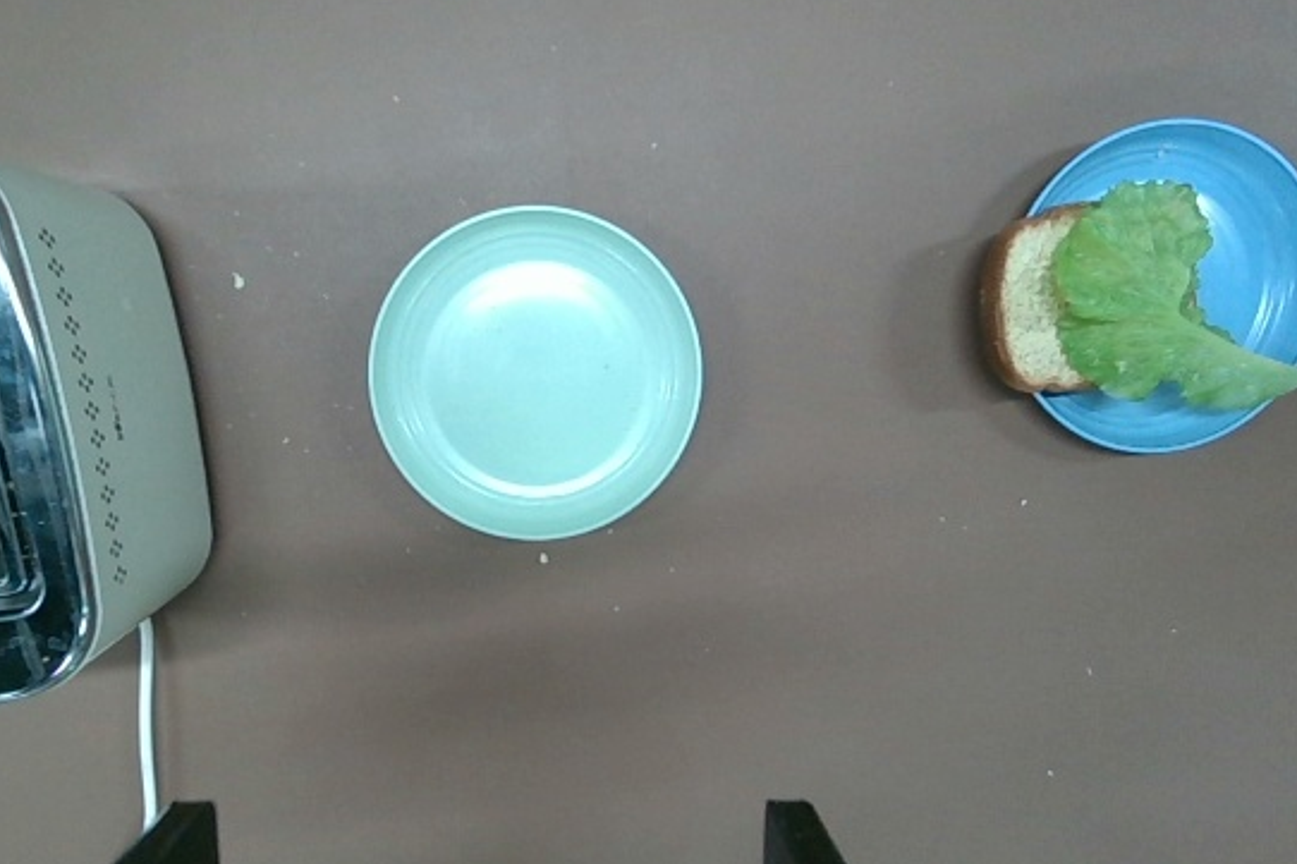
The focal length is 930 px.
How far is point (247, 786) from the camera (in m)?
0.62
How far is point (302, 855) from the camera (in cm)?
62.7
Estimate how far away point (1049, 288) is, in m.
0.53
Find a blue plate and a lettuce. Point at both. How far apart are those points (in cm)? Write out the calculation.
Blue plate: pixel (537, 341), depth ≈ 56.6 cm
Lettuce: pixel (1133, 326), depth ≈ 52.9 cm
Gap in the image plane ≈ 34.3 cm
Depth gap = 56.6 - 52.9 = 3.7 cm
Distance = √(gap in the image plane² + depth gap²) = √(34.3² + 3.7²) = 34.5 cm
